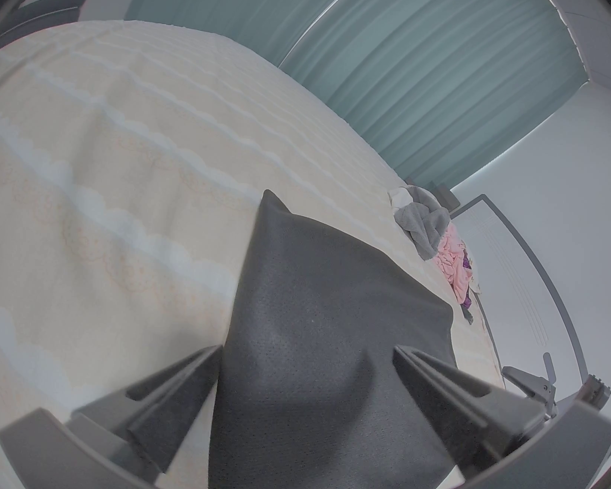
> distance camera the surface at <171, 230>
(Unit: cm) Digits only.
9.4
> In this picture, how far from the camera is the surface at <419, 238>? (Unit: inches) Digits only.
15.5
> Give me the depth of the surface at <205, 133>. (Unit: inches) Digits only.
6.2
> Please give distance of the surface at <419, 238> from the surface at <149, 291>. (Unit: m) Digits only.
0.457
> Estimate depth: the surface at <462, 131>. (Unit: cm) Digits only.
112.5
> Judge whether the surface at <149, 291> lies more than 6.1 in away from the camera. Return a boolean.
False
